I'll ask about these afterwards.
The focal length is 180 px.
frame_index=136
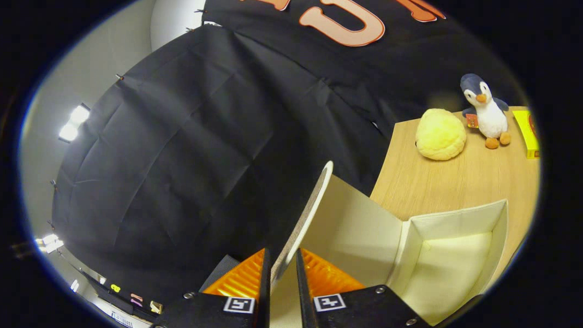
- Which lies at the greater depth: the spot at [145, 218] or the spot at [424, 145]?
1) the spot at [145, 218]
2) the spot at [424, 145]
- 1)
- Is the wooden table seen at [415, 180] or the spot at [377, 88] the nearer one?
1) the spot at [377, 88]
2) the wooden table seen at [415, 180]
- 2)
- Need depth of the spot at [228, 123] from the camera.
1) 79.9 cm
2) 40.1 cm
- 1)
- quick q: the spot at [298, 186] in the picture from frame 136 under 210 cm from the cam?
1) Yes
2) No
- 1)
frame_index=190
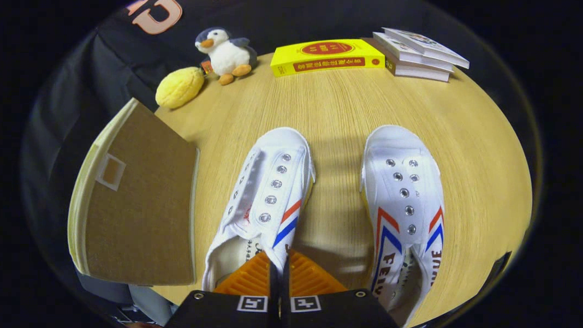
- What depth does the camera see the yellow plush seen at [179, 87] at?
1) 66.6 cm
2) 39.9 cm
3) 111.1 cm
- 2)
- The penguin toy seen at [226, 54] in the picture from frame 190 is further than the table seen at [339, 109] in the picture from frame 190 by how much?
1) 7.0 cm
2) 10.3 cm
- 2)
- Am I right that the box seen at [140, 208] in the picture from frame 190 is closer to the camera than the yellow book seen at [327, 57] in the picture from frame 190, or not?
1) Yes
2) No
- 1)
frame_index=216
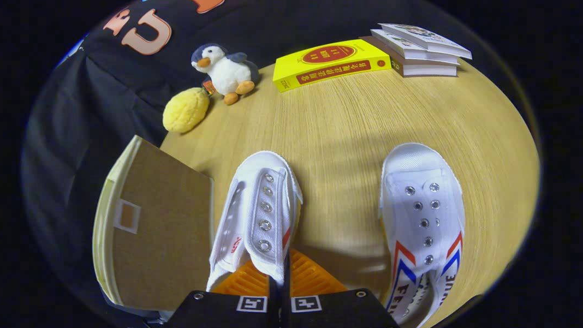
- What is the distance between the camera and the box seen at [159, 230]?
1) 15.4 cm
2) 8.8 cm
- 1)
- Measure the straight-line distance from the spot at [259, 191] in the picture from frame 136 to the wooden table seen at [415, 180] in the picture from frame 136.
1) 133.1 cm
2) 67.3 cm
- 2)
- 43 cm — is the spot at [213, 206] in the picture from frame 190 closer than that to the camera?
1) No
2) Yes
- 2)
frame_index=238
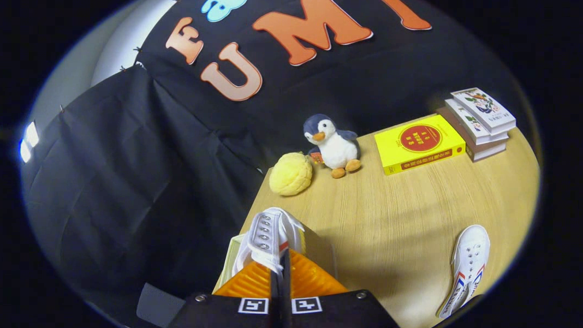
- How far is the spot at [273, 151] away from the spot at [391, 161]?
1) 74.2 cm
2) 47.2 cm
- 1)
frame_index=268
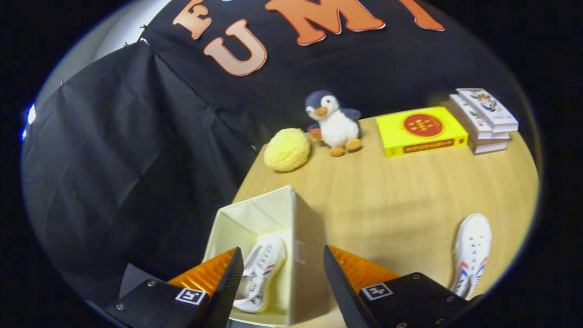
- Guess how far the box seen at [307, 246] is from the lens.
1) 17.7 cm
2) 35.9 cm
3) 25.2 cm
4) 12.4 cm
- 3)
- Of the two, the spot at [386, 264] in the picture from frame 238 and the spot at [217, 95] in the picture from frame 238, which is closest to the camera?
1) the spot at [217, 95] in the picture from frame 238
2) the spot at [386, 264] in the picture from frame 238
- 2)
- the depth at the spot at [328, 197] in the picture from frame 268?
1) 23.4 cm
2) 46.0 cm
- 2)
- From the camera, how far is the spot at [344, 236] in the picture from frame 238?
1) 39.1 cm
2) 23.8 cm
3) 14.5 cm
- 1)
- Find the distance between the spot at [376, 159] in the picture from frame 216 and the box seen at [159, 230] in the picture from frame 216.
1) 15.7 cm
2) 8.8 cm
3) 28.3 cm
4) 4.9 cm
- 3)
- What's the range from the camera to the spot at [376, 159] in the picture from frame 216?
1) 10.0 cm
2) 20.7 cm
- 2)
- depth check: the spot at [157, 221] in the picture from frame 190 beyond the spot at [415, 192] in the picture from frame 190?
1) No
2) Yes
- 2)
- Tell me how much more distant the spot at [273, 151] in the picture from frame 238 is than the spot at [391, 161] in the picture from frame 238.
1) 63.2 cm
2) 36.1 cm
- 1)
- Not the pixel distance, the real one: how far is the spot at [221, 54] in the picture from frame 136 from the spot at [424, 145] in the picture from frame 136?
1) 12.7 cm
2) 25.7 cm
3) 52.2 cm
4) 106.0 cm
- 4)
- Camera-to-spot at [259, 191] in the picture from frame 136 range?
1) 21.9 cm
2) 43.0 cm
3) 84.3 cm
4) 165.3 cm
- 3)
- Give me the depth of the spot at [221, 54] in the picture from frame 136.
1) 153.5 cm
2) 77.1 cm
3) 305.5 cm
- 2)
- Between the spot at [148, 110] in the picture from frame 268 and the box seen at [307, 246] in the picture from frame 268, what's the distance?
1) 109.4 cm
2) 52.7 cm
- 1)
